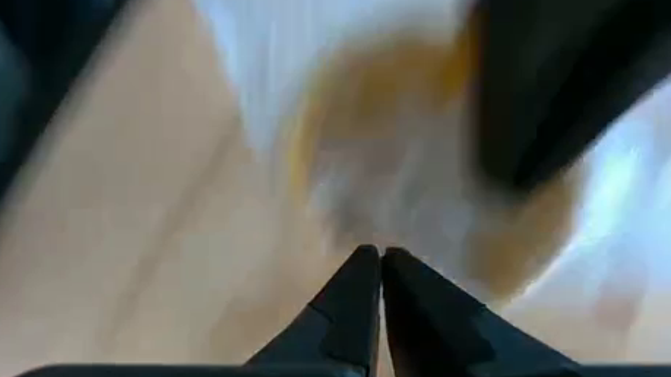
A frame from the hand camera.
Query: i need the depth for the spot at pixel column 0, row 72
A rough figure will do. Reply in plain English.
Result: The scene depth at the spot at pixel column 0, row 72 is 21 cm.
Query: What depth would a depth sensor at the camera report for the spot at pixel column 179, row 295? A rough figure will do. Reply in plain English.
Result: The scene depth at the spot at pixel column 179, row 295 is 20 cm.
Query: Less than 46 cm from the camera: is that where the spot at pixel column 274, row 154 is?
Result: Yes.
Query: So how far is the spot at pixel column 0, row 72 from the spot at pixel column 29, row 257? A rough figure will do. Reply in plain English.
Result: A straight line from the spot at pixel column 0, row 72 to the spot at pixel column 29, row 257 would be 8 cm long.
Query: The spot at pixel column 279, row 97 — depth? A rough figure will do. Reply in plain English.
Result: In this image, the depth of the spot at pixel column 279, row 97 is roughly 23 cm.
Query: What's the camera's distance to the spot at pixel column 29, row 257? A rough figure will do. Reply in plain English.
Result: The estimated depth of the spot at pixel column 29, row 257 from the camera is 20 cm.
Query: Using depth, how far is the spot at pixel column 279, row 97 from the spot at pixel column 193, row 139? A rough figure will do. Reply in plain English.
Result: Straight-line distance, the spot at pixel column 279, row 97 to the spot at pixel column 193, row 139: 4 cm.
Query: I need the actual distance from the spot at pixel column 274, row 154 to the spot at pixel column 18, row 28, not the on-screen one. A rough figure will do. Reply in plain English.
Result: The distance from the spot at pixel column 274, row 154 to the spot at pixel column 18, row 28 is 13 cm.
